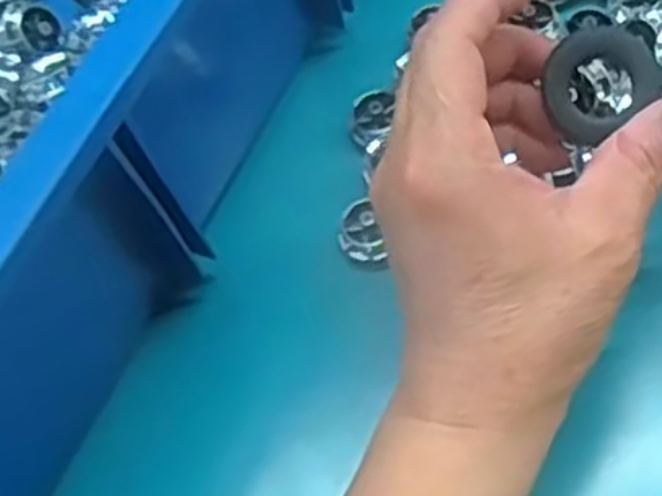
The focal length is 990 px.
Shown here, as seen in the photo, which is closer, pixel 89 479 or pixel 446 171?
pixel 446 171

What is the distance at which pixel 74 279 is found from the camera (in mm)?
329

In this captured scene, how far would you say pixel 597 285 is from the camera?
10.65 inches

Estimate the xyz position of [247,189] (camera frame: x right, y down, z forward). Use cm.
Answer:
(-3.2, -2.4, 42.4)

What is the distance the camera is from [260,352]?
0.432 meters

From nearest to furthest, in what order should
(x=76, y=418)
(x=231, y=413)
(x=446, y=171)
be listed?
1. (x=446, y=171)
2. (x=76, y=418)
3. (x=231, y=413)

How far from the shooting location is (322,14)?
41.8 centimetres

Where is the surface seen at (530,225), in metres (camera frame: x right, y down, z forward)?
(0.056, -0.006, 0.272)

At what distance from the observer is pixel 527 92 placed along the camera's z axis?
320mm

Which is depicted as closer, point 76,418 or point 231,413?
point 76,418

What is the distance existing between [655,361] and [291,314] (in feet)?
0.539

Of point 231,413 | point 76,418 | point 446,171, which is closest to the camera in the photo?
point 446,171

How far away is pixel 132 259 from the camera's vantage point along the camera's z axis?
35.7 centimetres

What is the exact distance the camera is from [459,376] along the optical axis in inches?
10.85

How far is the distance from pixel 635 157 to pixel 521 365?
7.2 centimetres

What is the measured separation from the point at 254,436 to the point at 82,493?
85mm

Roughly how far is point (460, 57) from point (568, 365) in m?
0.092

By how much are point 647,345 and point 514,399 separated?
3.68 inches

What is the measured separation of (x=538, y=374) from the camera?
0.894ft

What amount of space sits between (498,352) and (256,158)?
0.185 meters

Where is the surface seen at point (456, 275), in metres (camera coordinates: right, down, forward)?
(0.035, 0.008, 0.270)

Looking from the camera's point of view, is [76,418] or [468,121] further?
[76,418]

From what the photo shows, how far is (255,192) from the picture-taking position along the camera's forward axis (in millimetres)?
426
